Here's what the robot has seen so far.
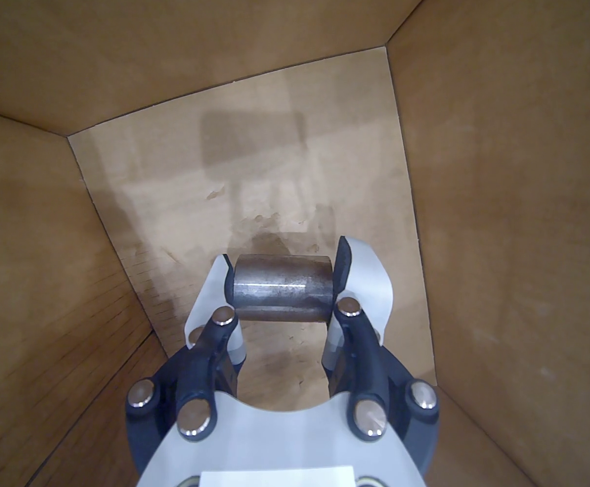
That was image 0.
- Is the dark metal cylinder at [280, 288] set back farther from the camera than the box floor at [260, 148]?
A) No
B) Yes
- A)
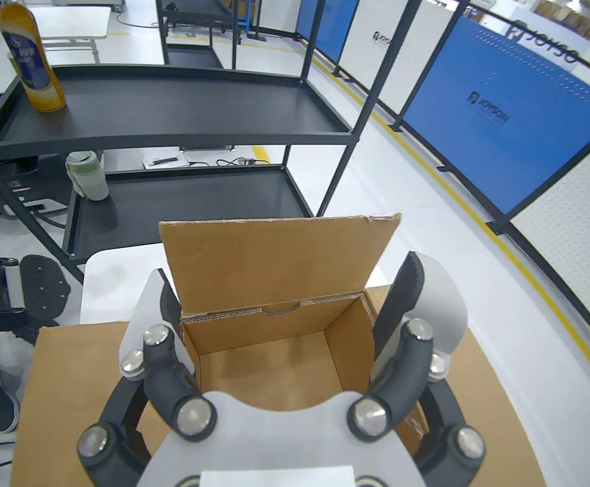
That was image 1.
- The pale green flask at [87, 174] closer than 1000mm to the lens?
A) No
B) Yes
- B)
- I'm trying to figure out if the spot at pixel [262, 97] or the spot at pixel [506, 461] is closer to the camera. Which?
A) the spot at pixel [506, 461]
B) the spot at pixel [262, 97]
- A)
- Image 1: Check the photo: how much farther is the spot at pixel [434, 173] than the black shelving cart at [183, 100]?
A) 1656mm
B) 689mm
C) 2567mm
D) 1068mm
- A)
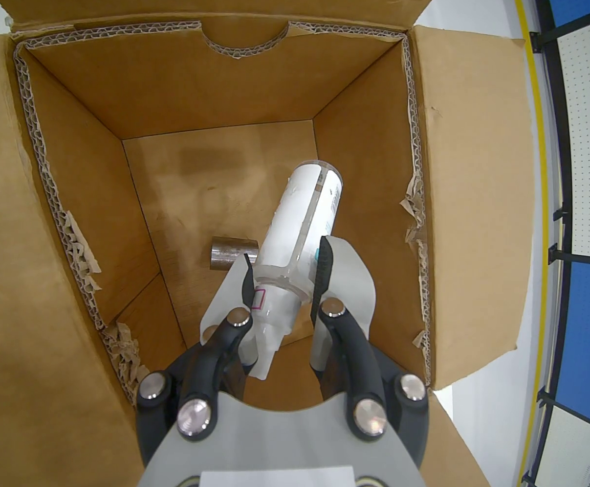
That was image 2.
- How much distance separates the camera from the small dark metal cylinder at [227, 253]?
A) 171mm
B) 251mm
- B)
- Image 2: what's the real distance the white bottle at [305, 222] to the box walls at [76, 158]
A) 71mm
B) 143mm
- B)
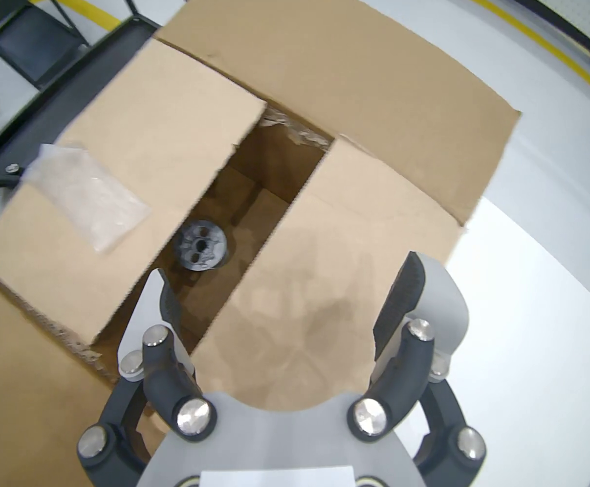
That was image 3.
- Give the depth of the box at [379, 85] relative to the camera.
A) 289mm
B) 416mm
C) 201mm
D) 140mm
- C)
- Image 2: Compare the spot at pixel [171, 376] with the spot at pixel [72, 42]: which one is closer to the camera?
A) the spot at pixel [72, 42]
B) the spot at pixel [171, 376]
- B)
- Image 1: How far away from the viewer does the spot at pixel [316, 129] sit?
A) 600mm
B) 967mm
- A)
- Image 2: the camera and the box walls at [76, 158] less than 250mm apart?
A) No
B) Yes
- B)
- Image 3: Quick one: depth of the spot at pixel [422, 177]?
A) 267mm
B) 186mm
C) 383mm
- B)
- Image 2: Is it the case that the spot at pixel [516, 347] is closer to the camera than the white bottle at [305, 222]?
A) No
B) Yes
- A)
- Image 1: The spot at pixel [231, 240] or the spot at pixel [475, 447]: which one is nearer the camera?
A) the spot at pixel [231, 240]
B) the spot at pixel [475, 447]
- B)
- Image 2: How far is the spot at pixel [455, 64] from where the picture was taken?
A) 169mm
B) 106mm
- A)
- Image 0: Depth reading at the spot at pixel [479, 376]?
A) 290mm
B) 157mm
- B)
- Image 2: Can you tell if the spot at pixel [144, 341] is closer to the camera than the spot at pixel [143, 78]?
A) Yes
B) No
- B)
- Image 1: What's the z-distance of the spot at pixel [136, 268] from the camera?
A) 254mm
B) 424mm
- B)
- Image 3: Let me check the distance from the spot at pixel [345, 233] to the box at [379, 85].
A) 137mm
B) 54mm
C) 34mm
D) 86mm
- A)
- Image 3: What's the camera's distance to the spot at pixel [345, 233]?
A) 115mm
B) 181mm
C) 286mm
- B)
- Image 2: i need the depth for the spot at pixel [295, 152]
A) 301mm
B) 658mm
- A)
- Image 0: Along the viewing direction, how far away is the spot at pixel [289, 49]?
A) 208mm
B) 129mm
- B)
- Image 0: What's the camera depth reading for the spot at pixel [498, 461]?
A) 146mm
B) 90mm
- A)
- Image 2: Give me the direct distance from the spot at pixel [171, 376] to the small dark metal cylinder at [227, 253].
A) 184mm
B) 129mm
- A)
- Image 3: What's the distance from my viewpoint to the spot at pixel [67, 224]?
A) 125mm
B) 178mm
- B)
